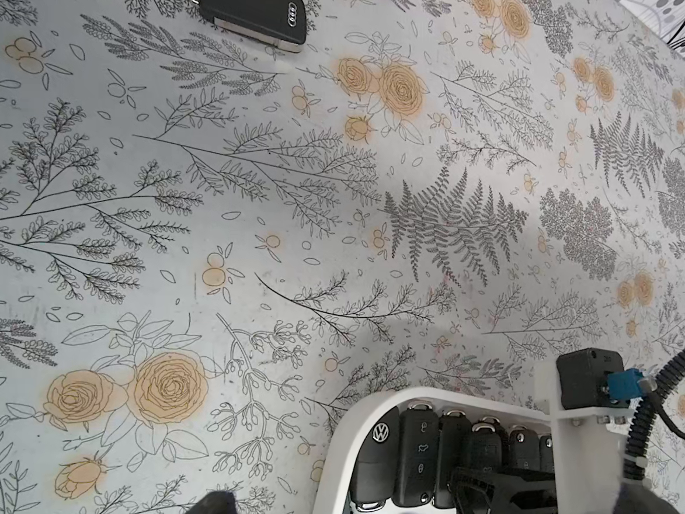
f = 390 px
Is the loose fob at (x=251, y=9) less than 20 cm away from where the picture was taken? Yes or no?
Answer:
no
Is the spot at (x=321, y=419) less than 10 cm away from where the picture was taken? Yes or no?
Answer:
no
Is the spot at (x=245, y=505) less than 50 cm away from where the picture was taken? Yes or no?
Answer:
yes
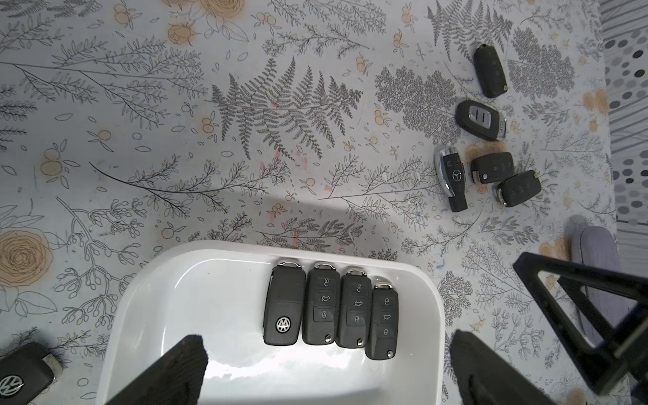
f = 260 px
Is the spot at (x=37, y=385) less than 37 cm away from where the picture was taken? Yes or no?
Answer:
yes
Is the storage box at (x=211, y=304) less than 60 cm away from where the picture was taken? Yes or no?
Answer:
yes
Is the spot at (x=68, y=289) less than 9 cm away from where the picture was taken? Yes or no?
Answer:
no
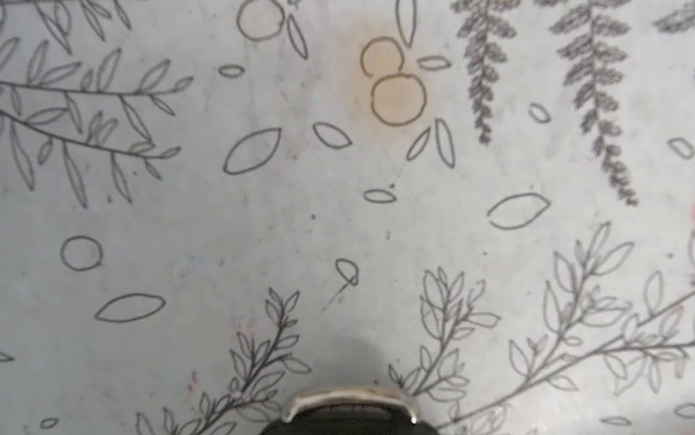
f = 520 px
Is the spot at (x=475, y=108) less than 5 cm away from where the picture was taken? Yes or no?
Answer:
no
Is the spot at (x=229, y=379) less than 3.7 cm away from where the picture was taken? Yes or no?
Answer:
no
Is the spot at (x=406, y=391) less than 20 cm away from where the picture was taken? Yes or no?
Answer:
yes
